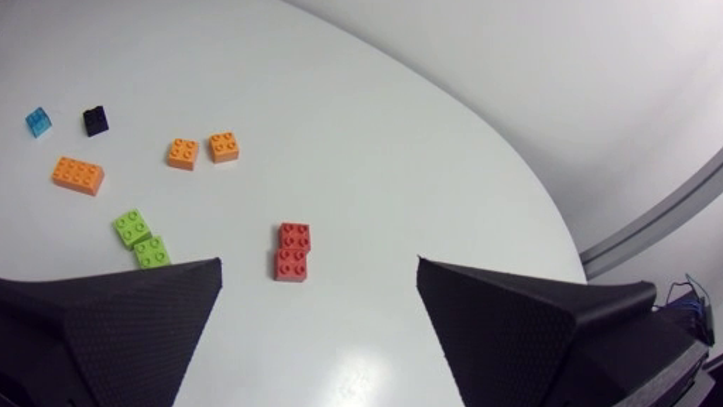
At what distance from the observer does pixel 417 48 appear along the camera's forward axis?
25.78 inches

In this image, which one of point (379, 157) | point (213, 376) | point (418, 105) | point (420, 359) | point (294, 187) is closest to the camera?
point (213, 376)

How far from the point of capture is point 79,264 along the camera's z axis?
0.769 ft

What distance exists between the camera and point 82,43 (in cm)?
35.0

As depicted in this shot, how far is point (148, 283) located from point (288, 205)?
32.3 centimetres

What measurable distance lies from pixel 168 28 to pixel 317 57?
293 millimetres

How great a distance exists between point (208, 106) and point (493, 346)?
0.448 m

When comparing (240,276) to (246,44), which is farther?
(246,44)

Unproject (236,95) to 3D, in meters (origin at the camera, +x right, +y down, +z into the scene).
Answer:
(-0.184, -0.161, 0.433)

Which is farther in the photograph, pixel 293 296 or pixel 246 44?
pixel 246 44

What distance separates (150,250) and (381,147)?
0.364 meters

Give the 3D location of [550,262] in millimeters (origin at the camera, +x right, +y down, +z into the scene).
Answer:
(379, 120, 557)

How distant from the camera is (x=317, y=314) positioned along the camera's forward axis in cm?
33.2

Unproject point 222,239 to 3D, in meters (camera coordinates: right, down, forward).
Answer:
(-0.150, 0.041, 0.326)

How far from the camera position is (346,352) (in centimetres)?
32.4

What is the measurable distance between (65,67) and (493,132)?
0.873 m

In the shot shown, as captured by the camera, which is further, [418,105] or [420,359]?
[418,105]

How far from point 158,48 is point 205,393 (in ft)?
1.687

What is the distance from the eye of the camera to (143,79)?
37.5cm

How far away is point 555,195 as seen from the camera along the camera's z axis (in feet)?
2.622

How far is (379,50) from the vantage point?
689mm

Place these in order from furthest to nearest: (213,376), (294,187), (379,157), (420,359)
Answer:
1. (379,157)
2. (294,187)
3. (420,359)
4. (213,376)

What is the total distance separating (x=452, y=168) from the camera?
55.5cm
